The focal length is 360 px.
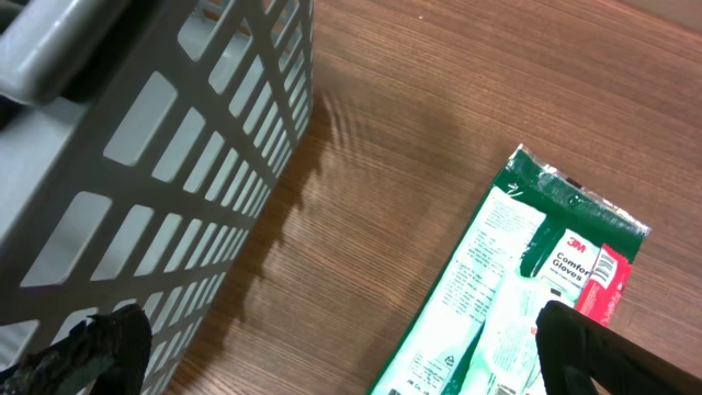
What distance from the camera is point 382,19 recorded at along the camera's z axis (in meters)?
0.369

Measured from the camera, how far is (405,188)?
1.100ft

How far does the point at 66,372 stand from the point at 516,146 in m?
0.358

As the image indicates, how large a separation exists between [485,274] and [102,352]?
29.0cm

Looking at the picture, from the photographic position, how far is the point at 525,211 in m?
0.320

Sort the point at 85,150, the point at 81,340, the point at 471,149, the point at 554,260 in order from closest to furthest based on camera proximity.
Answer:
1. the point at 81,340
2. the point at 85,150
3. the point at 554,260
4. the point at 471,149

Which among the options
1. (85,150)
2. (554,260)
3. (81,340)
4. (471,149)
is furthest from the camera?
(471,149)

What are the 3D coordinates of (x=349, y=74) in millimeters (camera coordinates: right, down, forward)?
(-3, -125, 358)

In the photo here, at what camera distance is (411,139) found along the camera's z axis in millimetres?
344

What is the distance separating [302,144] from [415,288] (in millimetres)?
171

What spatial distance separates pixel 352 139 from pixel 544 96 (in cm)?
19.6

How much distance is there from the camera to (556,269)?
306 millimetres

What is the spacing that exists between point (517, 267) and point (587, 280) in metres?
0.060

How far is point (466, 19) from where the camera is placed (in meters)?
0.368

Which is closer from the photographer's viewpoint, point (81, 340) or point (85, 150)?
point (81, 340)

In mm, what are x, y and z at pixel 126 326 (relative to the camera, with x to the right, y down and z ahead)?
(-49, 28, 77)

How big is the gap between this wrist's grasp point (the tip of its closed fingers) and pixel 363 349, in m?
0.236

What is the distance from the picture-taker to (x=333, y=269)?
1.058 feet

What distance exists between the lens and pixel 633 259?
31.3 centimetres

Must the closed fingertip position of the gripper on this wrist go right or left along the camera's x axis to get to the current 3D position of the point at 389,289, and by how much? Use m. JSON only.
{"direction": "right", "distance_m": 0.034}

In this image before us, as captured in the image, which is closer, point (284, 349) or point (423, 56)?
point (284, 349)

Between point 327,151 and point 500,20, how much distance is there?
0.750 ft

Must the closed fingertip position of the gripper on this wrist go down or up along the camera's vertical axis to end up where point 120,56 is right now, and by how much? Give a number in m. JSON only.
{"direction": "up", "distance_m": 0.070}

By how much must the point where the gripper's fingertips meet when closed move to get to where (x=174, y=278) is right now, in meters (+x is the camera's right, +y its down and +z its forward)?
(-0.100, 0.012, 0.107)

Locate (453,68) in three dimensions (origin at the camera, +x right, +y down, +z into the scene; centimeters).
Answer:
(10.2, -13.1, 35.8)

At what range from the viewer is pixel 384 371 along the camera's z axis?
0.952 feet

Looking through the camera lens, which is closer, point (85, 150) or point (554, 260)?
point (85, 150)
